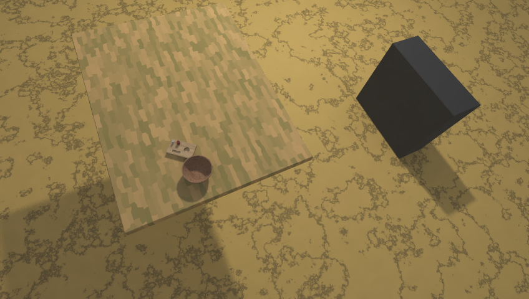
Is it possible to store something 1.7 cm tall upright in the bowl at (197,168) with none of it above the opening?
yes

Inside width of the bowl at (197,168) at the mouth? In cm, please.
~8.4 cm

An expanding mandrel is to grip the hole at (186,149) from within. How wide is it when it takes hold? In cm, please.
~1.8 cm

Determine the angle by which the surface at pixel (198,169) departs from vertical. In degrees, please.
~89°

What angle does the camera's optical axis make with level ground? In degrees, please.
~63°

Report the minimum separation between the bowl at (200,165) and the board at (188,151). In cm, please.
~1.3 cm

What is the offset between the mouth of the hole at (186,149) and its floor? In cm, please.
~0.8 cm

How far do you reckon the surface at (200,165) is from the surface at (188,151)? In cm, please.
~6.5 cm

